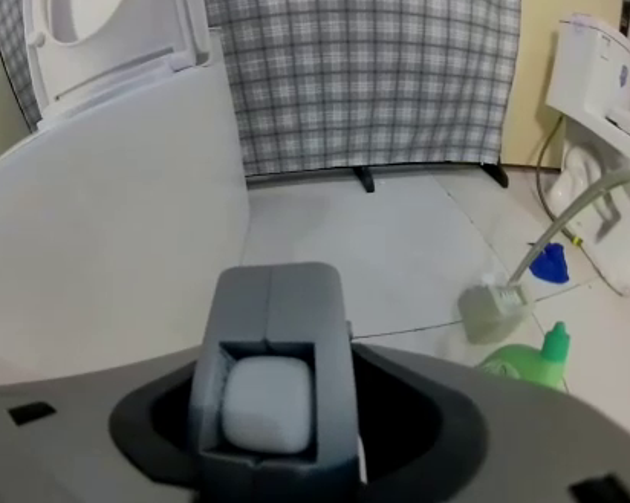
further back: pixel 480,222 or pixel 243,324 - Pixel 480,222
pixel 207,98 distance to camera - 0.316 metres
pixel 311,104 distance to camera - 0.597 metres
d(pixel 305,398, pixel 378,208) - 0.685 metres
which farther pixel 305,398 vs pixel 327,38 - Pixel 327,38
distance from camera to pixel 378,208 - 0.697 metres
